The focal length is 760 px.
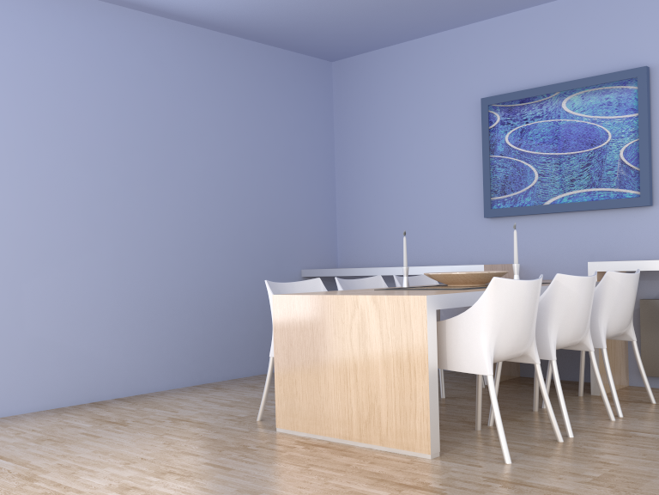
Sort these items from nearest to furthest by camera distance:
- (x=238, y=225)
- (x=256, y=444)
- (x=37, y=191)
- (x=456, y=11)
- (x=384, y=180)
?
(x=256, y=444) → (x=37, y=191) → (x=456, y=11) → (x=238, y=225) → (x=384, y=180)

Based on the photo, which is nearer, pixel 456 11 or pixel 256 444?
pixel 256 444

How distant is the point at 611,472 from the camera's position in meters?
2.98

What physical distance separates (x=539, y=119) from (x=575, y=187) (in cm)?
57

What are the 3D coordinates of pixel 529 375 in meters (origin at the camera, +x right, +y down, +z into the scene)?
(1.48, 0.94, 5.53)

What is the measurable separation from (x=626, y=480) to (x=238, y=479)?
153cm

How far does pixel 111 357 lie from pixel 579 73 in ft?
12.4

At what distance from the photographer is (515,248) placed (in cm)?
409

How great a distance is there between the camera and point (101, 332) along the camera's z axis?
16.9 feet

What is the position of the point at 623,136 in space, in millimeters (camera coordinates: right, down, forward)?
(1945, -735, 4995)

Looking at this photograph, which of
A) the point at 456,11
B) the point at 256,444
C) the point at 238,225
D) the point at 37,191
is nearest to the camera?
the point at 256,444

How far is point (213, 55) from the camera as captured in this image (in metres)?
5.95

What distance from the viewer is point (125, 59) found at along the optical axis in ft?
17.7

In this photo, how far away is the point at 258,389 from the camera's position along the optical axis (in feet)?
17.7

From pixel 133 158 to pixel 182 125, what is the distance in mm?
504

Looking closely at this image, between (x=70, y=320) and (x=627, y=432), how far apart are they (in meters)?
3.45

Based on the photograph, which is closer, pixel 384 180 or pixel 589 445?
pixel 589 445

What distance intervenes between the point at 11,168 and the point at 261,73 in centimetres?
227

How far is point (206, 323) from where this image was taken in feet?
19.0

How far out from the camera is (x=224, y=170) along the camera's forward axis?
19.6 ft

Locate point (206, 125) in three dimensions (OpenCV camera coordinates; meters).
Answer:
(-0.93, -0.93, 5.87)

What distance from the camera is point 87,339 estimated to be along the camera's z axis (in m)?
5.09

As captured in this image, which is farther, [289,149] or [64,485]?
[289,149]
